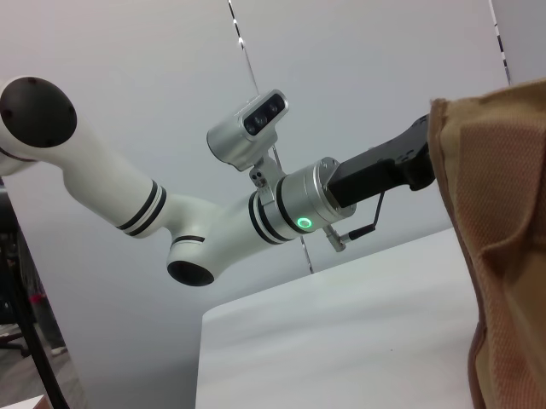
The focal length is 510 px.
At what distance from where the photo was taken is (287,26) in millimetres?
807

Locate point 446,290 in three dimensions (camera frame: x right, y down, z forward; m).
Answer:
(0.196, 0.099, 0.606)

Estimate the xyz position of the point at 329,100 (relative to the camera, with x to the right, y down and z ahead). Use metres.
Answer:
(0.082, -0.169, 0.829)

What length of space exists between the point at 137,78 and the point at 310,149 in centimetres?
28.7

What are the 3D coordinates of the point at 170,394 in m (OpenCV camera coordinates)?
(-0.178, 0.311, 0.856)

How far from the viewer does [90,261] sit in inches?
31.74

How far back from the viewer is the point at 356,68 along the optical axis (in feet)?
2.712

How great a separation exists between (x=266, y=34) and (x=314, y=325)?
0.454 meters

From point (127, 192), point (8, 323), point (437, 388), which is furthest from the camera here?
point (8, 323)

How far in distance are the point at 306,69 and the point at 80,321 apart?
0.534 meters

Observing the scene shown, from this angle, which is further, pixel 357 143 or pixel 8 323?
pixel 8 323

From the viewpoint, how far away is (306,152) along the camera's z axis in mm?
835

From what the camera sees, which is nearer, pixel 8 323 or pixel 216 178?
pixel 216 178

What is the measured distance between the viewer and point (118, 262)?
81.2 centimetres

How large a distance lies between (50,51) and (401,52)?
0.536 m

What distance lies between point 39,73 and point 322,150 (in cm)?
44.3

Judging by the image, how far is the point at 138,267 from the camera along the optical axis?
819 mm

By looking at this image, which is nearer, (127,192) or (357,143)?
(127,192)

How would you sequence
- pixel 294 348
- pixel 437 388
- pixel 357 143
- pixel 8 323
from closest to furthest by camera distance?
1. pixel 437 388
2. pixel 294 348
3. pixel 357 143
4. pixel 8 323

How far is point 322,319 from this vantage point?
2.087ft

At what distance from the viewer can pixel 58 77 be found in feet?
2.543

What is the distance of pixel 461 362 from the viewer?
44.0cm

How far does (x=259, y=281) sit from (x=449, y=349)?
1.397 feet
